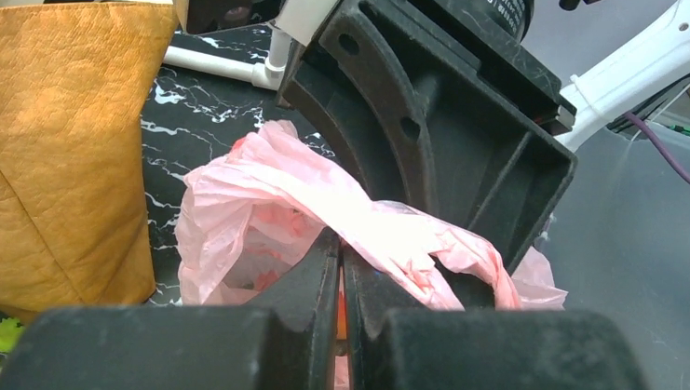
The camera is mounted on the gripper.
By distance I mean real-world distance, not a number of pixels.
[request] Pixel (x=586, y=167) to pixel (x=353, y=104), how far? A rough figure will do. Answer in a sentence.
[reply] I'd say 634 mm.
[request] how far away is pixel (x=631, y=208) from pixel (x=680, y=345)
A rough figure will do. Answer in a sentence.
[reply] They're about 208 mm apart.
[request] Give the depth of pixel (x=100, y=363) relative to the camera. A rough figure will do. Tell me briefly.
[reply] Looks like 31 mm.
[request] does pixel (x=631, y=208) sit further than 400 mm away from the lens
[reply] yes
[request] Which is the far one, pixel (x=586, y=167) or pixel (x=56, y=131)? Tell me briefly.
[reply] Probably pixel (x=586, y=167).
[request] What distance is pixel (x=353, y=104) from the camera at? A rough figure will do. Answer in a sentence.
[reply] I'd say 163 mm.
